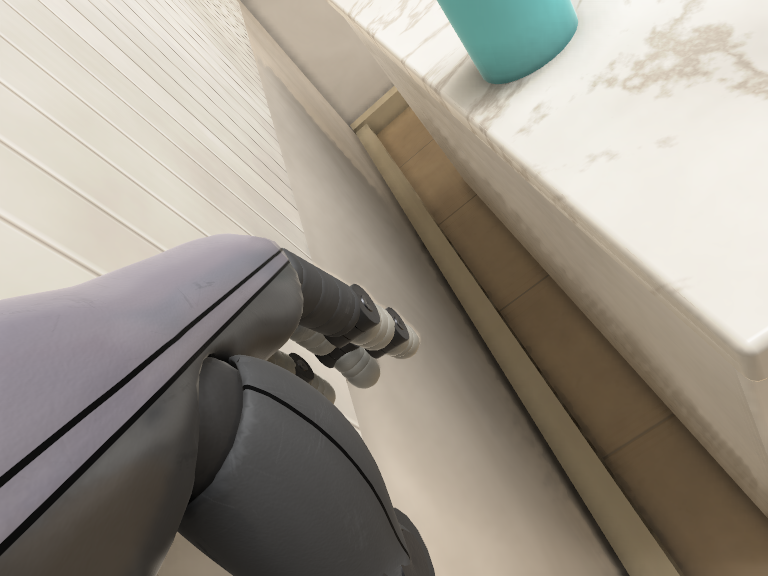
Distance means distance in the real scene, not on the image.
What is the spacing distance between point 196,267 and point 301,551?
50 mm

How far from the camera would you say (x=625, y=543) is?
90.0cm

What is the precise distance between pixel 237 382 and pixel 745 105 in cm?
32.3

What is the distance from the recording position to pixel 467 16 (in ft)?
1.305

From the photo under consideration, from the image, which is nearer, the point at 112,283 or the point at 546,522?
the point at 112,283

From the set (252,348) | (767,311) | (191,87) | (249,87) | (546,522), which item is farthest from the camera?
(249,87)

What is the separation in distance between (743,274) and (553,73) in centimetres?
24.0

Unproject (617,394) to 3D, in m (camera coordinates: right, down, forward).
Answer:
(0.519, 0.237, 1.130)

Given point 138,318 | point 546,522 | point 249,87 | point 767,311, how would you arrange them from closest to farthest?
point 138,318
point 767,311
point 546,522
point 249,87

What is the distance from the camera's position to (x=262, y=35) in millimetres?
1923

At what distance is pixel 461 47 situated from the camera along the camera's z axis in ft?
1.722

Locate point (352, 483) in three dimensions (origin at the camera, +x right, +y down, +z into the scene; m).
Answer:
(-0.005, 0.031, 0.081)

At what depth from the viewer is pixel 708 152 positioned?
28.0 centimetres

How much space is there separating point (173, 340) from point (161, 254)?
0.114 ft

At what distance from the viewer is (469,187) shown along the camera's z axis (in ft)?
6.074

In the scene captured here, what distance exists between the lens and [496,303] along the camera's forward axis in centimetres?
147.9

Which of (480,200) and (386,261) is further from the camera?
(480,200)

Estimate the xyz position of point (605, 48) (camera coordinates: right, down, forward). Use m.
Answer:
(0.167, -0.180, 0.383)

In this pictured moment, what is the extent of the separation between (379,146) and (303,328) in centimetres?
218.1

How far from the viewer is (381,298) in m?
0.747

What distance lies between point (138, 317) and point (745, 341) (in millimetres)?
241

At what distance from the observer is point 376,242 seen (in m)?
1.022
